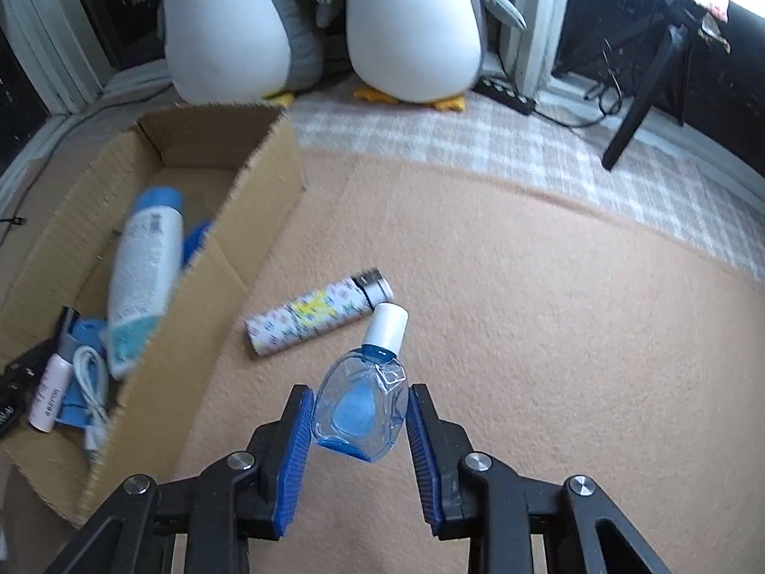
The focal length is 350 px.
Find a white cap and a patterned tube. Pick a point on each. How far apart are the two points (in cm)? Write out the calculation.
White cap: at (386, 329), depth ≈ 13.0 cm
Patterned tube: at (326, 308), depth ≈ 18.9 cm
Offset in the image plane ≈ 2.8 cm
Depth offset = 18.9 - 13.0 = 5.9 cm
Total distance = √(offset in the image plane² + depth offset²) = √(2.8² + 5.9²) = 6.5 cm
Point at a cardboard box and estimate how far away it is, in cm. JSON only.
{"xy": [234, 164], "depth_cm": 25.2}
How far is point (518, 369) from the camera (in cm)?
17.5
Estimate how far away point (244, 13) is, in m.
0.214
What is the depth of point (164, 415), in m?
0.147
